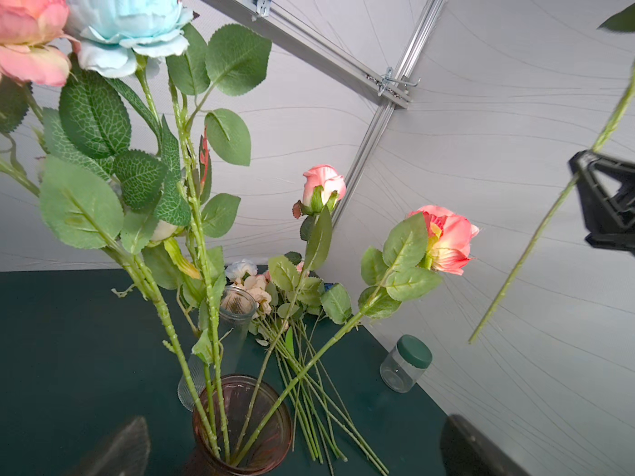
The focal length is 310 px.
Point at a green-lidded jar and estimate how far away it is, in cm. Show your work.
Location: (408, 360)
Edge pixels: (388, 385), (422, 342)
Size in the image = sqrt((422 - 388)^2 + (385 - 342)^2) = 55 px
Actual size: about 12.7 cm
Distance from the camera = focal length * actual size / size in the image = 310 * 12.7 / 55 = 71.6 cm
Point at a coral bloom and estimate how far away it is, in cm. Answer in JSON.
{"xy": [450, 229], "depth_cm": 30.7}
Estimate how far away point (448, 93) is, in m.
0.785
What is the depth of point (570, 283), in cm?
60.7
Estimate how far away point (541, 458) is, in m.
0.652
